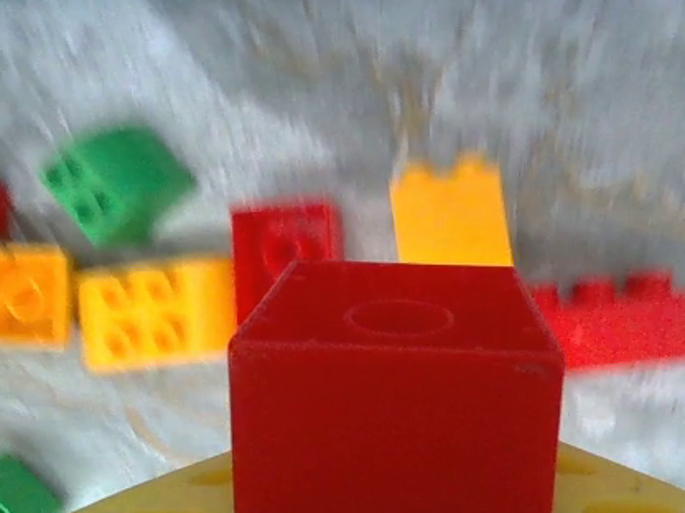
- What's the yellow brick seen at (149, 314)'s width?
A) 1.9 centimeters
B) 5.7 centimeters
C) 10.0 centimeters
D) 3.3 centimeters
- D
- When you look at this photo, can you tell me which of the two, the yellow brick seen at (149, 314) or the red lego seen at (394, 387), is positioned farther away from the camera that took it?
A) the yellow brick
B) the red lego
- A
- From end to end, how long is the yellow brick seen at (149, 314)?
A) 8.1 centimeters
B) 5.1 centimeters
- B
